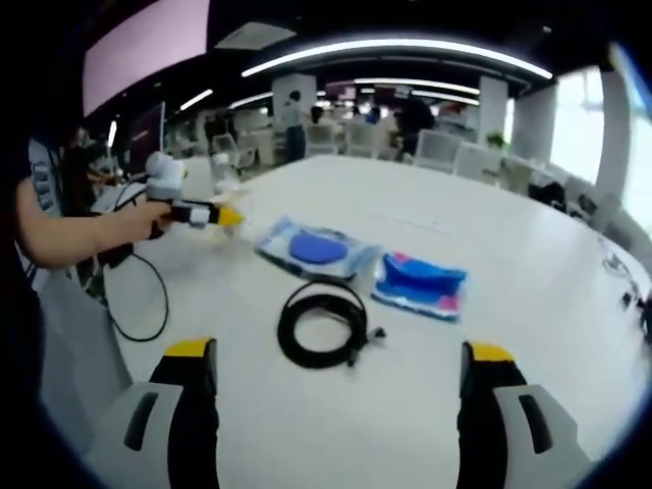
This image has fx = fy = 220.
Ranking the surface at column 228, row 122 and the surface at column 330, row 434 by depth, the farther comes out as the surface at column 228, row 122.
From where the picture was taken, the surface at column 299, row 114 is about 3.013 meters away.
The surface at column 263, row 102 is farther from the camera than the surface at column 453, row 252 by 4.022 meters.
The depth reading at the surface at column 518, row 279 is 0.295 meters.
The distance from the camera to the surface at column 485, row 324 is 0.234 meters.
